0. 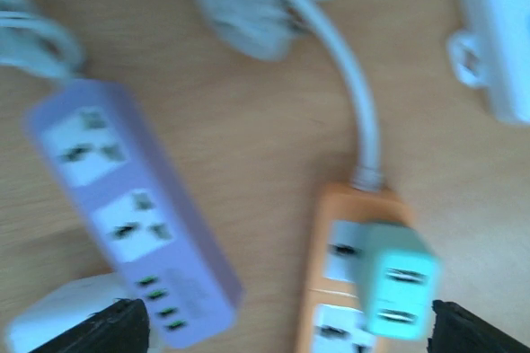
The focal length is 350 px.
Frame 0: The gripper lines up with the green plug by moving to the right.
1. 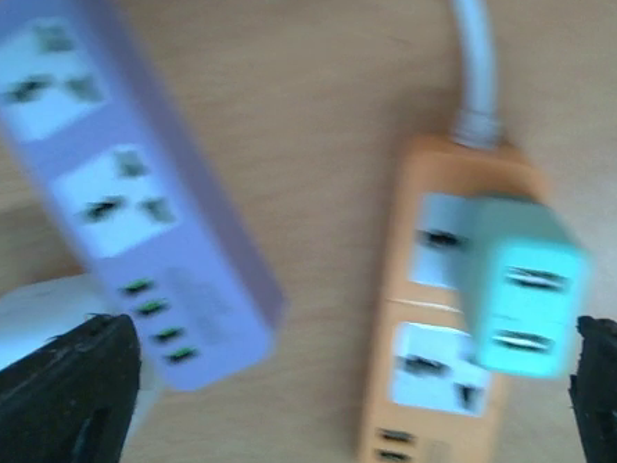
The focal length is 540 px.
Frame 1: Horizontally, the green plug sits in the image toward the right.
